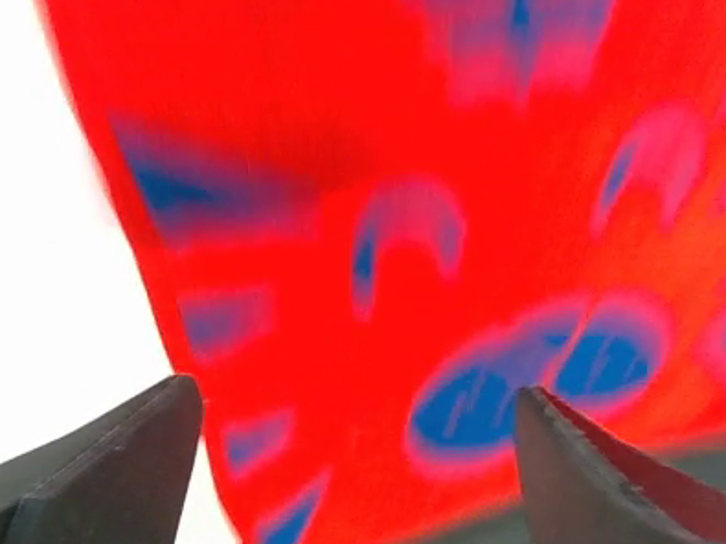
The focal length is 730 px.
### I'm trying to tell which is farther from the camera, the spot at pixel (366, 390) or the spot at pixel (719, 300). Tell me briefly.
The spot at pixel (719, 300) lies farther out.

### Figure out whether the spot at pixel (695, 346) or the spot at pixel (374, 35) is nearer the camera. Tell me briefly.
The spot at pixel (374, 35) is in front.

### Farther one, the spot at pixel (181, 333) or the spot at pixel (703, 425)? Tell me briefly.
The spot at pixel (703, 425), by depth.

